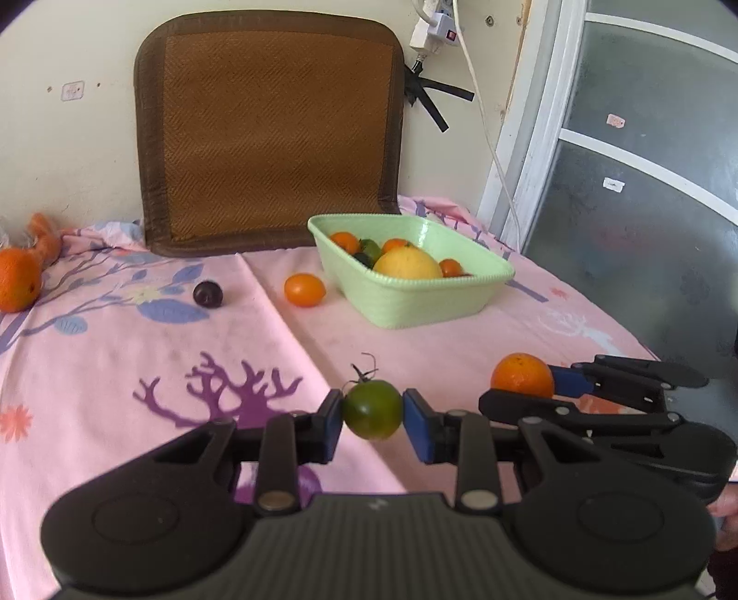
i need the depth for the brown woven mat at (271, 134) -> 401 mm
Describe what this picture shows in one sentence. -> A black gripper holds a small green tomato-like fruit over a table with a pink patterned cloth, where there are loose fruits and a light green basket of fruit, while a second gripper on the right holds an orange fruit.
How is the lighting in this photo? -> The scene is lit by soft, fairly even light, and objects are easy to see.
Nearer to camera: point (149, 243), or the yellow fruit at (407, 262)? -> The yellow fruit at (407, 262)
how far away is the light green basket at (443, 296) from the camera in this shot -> 282 mm
